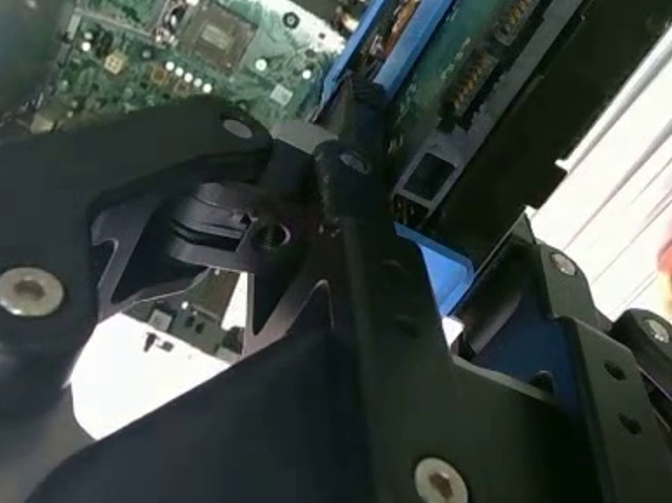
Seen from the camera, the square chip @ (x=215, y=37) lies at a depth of 0.472 m.
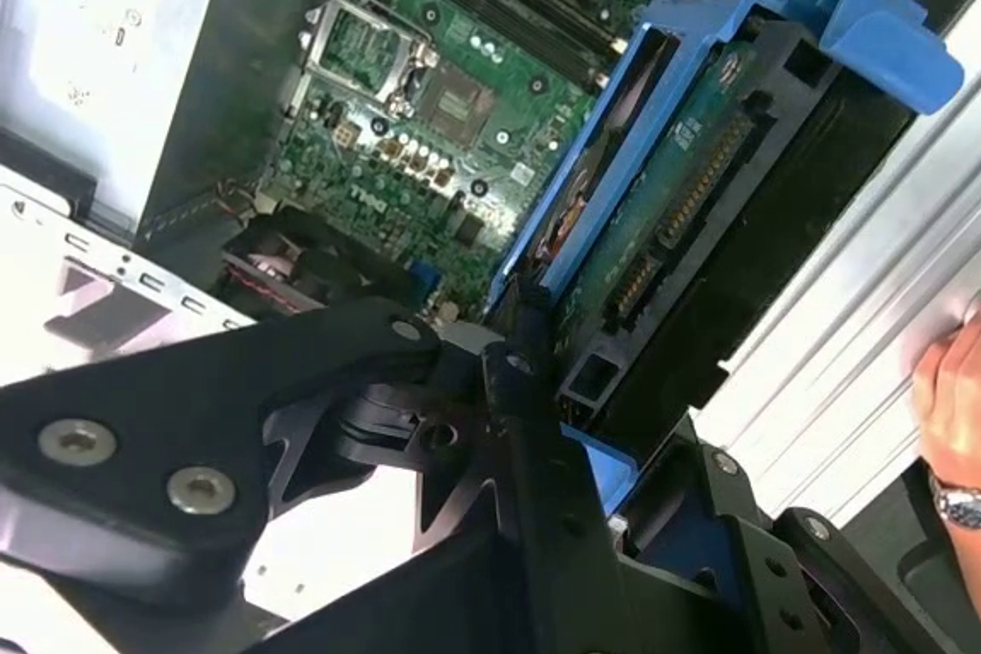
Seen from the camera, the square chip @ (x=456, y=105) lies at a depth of 0.426 m.
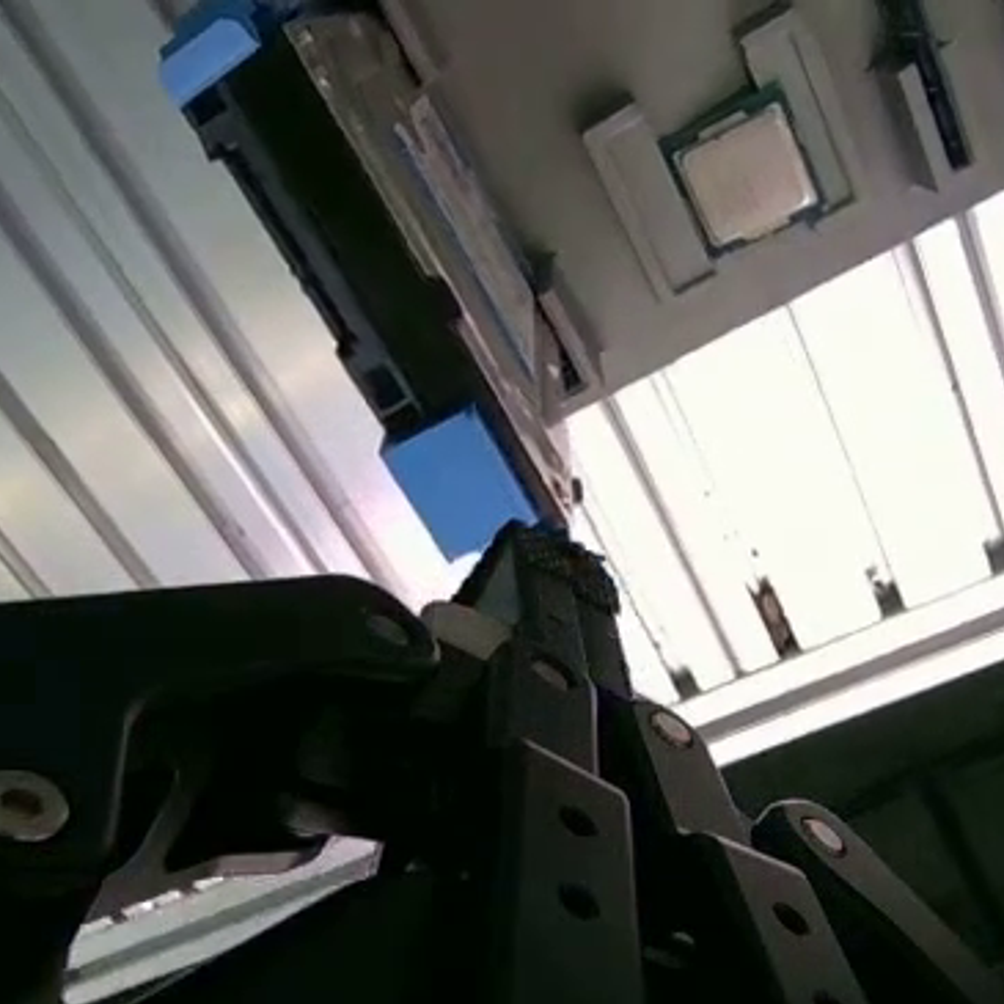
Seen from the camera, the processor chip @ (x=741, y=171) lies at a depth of 0.305 m.
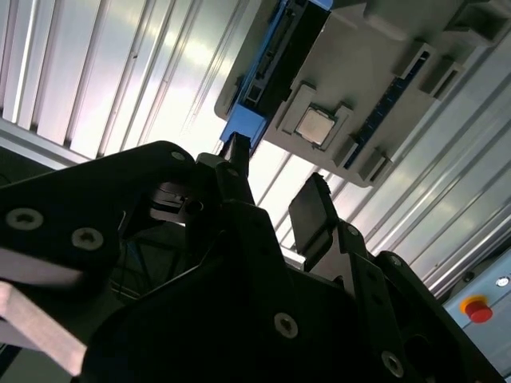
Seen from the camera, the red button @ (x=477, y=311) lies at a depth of 0.412 m.
